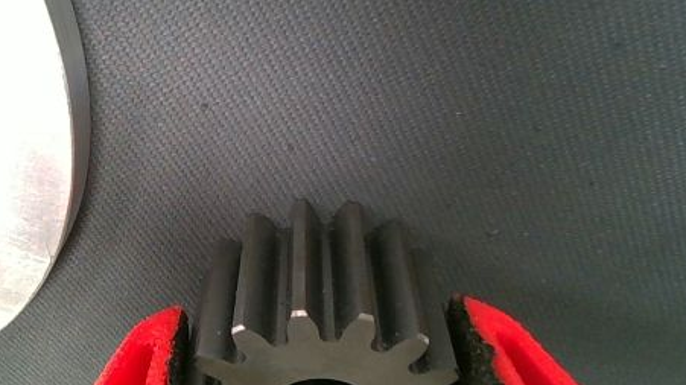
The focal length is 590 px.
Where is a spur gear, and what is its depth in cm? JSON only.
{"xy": [277, 358], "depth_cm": 8.0}
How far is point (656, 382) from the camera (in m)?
0.115
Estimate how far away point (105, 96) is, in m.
0.086
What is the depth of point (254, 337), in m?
0.077
